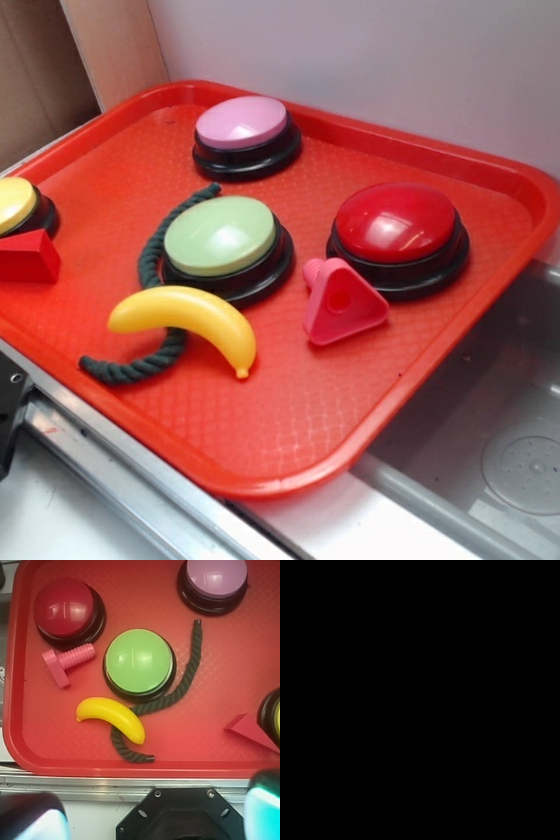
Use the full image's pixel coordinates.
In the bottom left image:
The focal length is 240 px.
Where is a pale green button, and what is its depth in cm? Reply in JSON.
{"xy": [138, 662], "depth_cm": 25.6}
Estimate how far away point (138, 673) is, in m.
0.256
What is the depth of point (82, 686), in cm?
28.6
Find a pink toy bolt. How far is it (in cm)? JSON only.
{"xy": [67, 662], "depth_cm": 26.7}
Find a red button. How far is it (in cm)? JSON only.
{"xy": [64, 610], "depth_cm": 25.5}
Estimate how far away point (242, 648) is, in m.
0.289
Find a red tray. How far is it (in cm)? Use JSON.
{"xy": [245, 752], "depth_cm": 28.2}
